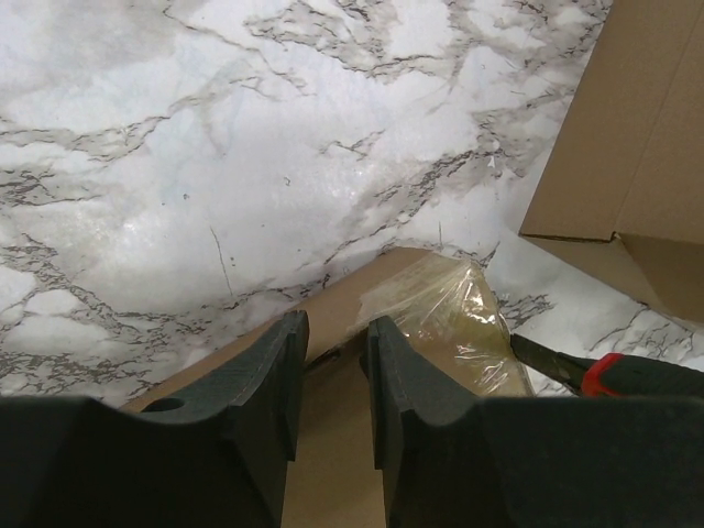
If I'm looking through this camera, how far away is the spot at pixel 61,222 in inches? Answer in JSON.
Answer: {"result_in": 6.6}
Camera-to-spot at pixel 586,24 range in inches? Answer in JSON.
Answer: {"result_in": 9.5}
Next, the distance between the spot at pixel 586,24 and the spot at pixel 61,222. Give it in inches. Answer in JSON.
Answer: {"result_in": 11.2}
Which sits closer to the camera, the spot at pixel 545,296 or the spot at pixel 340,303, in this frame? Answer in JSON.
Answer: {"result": "spot at pixel 340,303"}
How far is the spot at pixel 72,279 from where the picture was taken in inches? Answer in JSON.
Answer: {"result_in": 6.7}
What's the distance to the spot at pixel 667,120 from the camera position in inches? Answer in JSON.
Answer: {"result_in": 7.4}
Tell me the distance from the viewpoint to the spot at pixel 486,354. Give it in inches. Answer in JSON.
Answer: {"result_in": 6.8}
